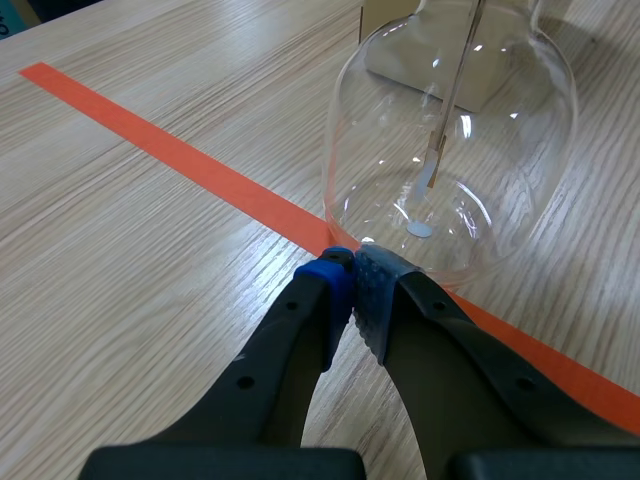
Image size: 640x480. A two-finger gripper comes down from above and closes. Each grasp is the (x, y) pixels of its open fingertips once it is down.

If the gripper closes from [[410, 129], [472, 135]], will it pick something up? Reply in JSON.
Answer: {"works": true}

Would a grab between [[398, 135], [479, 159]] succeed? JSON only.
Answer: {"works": true}

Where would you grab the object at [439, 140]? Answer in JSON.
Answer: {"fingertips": [[409, 142], [461, 153]]}

